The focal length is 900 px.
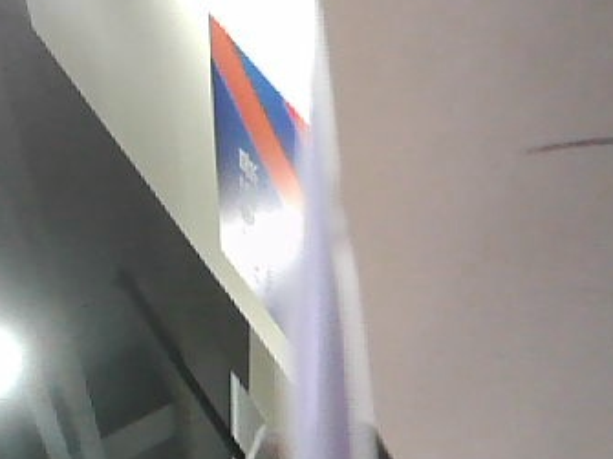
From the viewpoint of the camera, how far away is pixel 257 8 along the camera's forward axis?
1.19m

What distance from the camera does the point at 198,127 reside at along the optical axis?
1.57 meters

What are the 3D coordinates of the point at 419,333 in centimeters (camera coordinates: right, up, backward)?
(2.3, -2.1, -18.2)

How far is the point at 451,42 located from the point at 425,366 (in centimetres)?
6.4

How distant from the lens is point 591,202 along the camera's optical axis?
16.5cm

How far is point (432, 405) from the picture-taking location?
0.18 metres

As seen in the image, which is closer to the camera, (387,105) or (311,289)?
(387,105)

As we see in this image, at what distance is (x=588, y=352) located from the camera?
17.0 centimetres

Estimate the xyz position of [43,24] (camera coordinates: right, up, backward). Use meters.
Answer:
(-0.647, 0.503, -2.271)

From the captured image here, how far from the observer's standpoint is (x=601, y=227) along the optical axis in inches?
6.53

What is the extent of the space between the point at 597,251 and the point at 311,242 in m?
0.06

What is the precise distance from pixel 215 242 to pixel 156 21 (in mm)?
432

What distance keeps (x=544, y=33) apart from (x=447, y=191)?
0.03 meters

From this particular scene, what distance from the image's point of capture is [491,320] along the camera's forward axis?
0.577ft

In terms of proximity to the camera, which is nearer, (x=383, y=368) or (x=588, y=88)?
(x=588, y=88)

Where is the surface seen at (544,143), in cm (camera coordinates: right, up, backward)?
(4.2, 1.5, -16.3)

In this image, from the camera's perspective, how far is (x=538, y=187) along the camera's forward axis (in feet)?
0.55

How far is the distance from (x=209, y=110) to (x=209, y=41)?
14.5cm

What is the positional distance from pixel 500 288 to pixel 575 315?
0.048 feet

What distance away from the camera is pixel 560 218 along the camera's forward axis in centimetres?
16.7

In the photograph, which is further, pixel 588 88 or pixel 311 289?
pixel 311 289
